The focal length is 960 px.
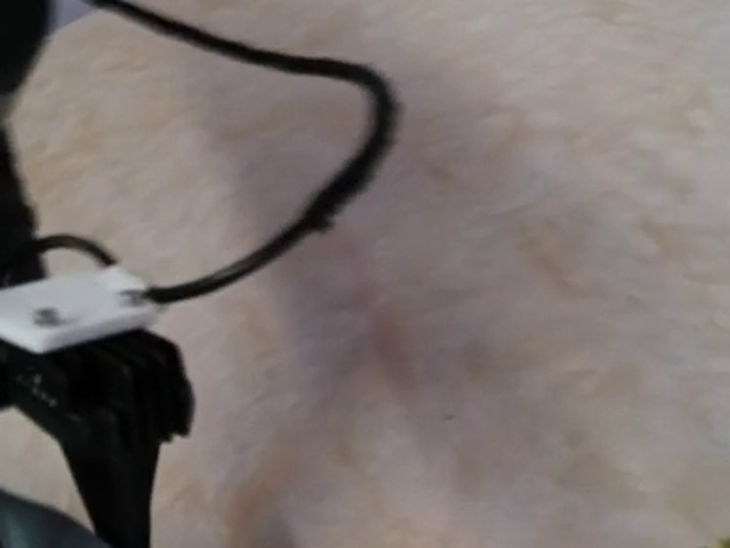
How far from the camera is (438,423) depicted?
403 millimetres

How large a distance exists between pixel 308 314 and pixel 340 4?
0.301 m

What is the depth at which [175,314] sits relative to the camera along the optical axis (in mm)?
500

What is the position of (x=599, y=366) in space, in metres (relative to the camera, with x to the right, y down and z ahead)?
(0.099, 0.039, 0.398)

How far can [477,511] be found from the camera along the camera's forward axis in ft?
1.204

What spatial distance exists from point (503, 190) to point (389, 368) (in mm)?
122

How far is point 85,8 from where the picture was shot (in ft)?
2.680

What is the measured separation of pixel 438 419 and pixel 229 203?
8.33 inches

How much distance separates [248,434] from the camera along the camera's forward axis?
42.9 cm

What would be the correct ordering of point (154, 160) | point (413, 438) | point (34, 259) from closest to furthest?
point (34, 259), point (413, 438), point (154, 160)

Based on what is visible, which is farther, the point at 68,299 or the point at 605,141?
the point at 605,141

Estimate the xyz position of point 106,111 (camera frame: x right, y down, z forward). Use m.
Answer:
(-0.187, -0.118, 0.676)

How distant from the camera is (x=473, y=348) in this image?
1.395 feet

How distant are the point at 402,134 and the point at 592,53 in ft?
0.403

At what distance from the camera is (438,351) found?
16.91 inches

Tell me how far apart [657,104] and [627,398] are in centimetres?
19.5

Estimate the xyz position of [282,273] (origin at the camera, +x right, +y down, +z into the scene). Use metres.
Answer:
(-0.043, -0.001, 0.497)

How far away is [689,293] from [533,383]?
0.267ft

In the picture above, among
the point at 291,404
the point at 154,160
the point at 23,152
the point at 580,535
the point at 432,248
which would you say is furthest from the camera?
the point at 23,152

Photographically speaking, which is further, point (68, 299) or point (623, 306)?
point (623, 306)

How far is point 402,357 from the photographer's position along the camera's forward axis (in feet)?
1.423

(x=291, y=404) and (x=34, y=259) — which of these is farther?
(x=291, y=404)

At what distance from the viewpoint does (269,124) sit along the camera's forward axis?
23.53 inches
